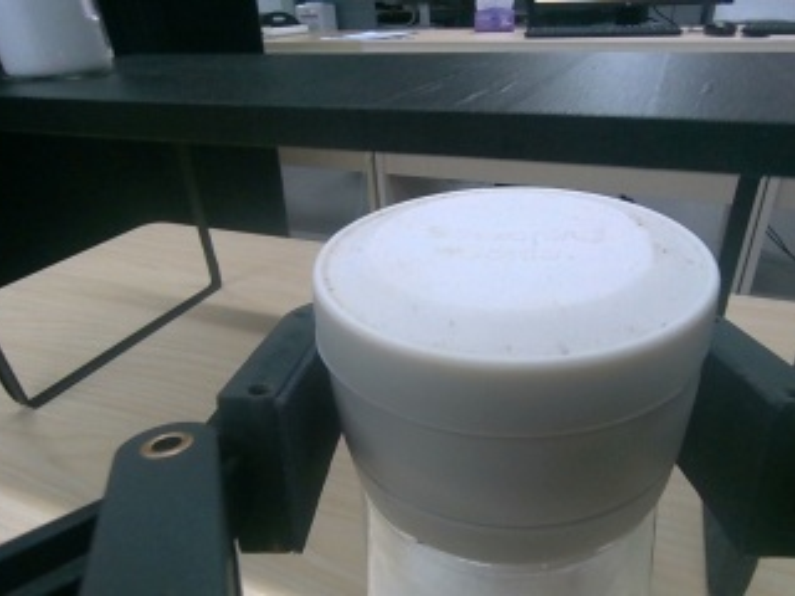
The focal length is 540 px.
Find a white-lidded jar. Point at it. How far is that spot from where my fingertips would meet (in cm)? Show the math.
Where the fingertips would meet: at (492, 329), depth ≈ 11.2 cm
White-lidded jar: at (517, 373), depth ≈ 5.7 cm
Ahead = object depth − fingertip depth = 5.7 − 11.2 = -5.5 cm
Right of the fingertips ≈ -0.2 cm
Down from the fingertips ≈ 0.1 cm
Total distance = √(ahead² + right² + down²) = √((-5.5)² + (-0.2)² + 0.1²) = 5.5 cm
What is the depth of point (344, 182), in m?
2.899
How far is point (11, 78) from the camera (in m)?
0.289
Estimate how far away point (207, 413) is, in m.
0.371
